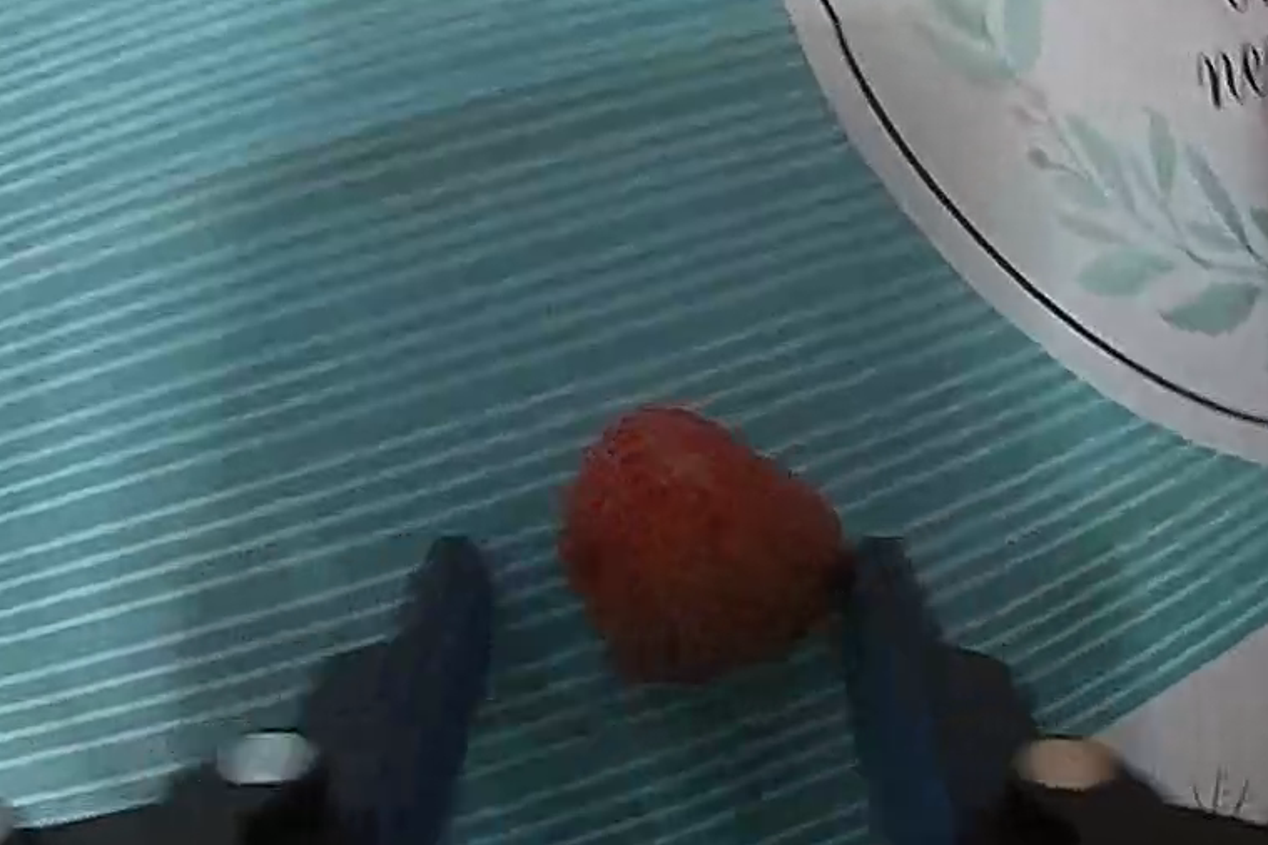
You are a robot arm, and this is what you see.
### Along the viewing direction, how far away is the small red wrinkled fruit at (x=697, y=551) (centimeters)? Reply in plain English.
In camera coordinates, the small red wrinkled fruit at (x=697, y=551) has a depth of 10.6 cm.

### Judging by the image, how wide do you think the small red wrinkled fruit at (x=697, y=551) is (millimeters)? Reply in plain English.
Measured across, the small red wrinkled fruit at (x=697, y=551) comes to 28 mm.

